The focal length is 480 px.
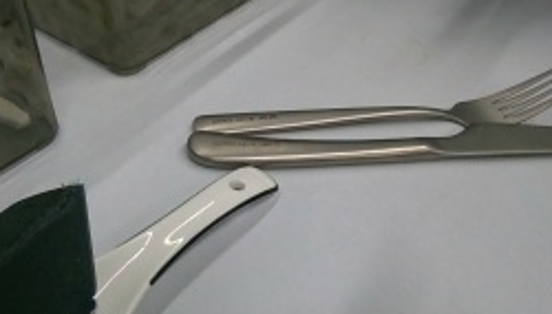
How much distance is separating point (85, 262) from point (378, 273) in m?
0.124

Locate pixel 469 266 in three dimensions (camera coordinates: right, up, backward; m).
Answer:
(0.076, -0.043, -0.185)

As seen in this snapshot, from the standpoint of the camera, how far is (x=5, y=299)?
0.207ft

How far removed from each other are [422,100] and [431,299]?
0.120 m

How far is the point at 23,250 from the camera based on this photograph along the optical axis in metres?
0.066

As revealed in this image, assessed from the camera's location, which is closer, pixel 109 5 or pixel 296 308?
pixel 296 308

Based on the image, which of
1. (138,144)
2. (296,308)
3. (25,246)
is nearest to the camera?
(25,246)

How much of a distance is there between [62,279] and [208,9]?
0.220 metres

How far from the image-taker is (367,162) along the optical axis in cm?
21.8

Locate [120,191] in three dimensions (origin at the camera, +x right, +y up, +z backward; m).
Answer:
(-0.062, -0.014, -0.193)

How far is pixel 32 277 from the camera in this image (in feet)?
0.223

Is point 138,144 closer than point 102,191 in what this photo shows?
No

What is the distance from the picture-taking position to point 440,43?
0.988 ft

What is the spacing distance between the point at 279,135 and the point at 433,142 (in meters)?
0.073

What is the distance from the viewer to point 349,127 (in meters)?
0.234

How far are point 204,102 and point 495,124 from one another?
0.148 metres

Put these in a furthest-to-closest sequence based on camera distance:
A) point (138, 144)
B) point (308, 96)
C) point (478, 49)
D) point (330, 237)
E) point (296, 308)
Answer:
point (478, 49)
point (308, 96)
point (138, 144)
point (330, 237)
point (296, 308)

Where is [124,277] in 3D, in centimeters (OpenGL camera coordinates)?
(-4.9, -3.9, -15.6)

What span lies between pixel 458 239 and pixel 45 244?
16.5 centimetres

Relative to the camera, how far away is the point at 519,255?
0.192 meters

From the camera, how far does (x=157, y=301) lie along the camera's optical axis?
0.530ft

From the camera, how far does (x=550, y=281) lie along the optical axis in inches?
7.25

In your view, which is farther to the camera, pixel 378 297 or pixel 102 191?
pixel 102 191
